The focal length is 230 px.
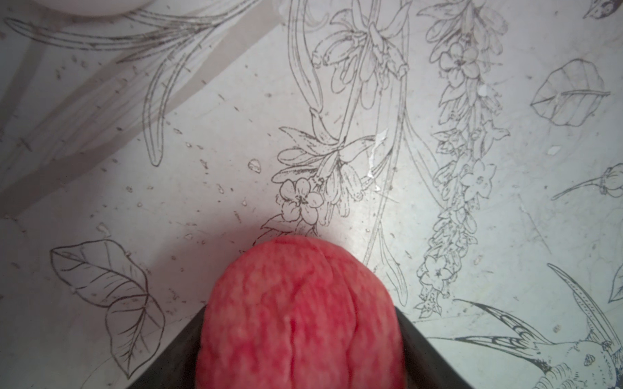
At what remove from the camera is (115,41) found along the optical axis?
3.45 inches

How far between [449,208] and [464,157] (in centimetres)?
2.6

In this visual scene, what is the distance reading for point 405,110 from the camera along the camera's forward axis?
11.4cm

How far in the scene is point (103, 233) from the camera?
0.097 m

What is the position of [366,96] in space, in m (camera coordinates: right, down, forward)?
(0.026, -0.044, 0.109)

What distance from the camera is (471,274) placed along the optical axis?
0.134m

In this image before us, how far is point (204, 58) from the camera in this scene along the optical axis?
95 millimetres

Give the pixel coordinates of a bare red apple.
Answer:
(300,324)

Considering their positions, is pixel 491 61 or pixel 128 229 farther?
pixel 491 61

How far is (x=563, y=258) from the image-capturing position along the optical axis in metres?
0.145

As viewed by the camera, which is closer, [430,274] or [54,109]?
[54,109]

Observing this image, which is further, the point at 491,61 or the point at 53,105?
the point at 491,61

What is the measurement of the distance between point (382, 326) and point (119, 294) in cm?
11.3

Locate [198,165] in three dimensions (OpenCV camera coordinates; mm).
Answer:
(-51, -12, 100)

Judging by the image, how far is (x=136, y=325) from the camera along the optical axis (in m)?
0.105

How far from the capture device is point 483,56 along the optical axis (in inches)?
4.62

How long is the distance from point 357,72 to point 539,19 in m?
0.100
